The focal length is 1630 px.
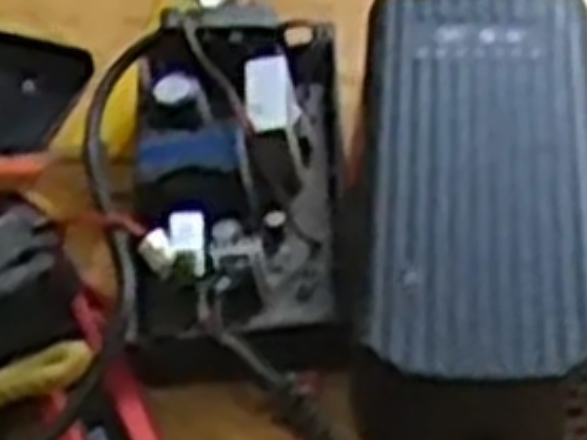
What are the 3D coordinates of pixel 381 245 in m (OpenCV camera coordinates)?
(0.026, 0.007, 0.471)

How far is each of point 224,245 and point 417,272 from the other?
0.071 metres

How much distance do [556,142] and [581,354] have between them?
7.5 cm

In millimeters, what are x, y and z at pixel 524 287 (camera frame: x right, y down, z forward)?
(65, 19, 456)

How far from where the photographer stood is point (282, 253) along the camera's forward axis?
1.690 ft

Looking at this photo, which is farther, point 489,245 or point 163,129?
point 163,129

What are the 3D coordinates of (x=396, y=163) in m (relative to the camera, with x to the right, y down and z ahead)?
(0.031, -0.017, 0.491)

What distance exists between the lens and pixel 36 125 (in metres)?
0.598

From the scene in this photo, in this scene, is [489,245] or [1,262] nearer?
[489,245]

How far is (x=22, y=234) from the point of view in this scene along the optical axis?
521 millimetres

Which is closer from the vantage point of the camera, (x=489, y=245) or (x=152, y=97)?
(x=489, y=245)

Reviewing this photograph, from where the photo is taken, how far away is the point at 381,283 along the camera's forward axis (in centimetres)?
46.2

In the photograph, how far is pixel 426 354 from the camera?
443 mm

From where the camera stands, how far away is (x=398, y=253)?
0.467m

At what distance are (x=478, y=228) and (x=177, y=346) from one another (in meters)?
0.101

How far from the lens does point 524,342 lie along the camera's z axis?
44.4 centimetres

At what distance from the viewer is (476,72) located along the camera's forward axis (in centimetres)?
51.0

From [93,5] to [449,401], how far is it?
25.6cm

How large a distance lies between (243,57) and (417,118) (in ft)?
0.270

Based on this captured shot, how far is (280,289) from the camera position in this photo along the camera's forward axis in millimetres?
510
